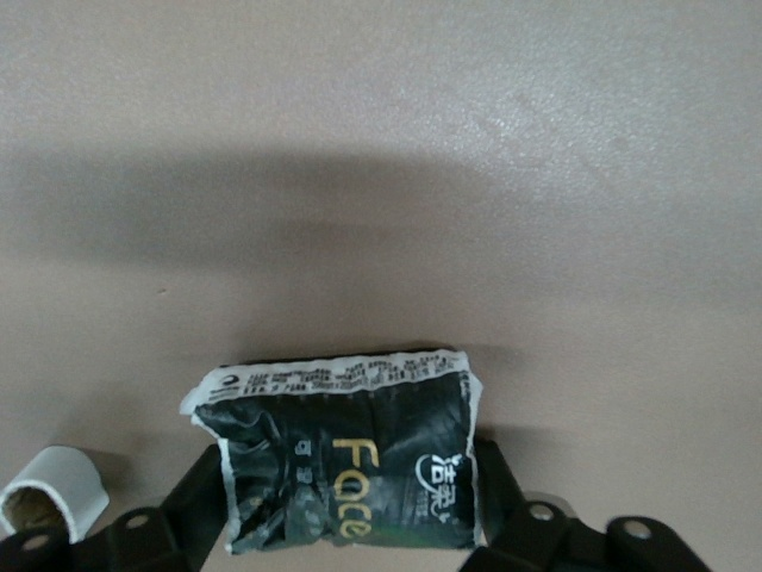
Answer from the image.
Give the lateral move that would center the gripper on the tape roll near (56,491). 0.091 metres left.
